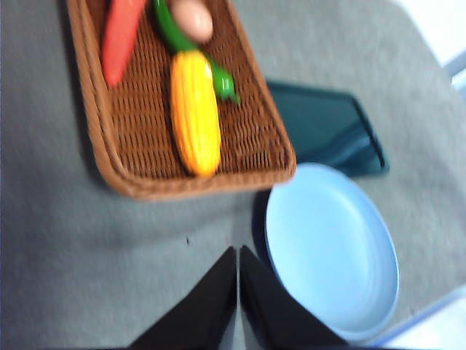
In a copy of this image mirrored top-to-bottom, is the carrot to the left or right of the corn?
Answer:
left
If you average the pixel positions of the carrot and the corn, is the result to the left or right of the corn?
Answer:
left
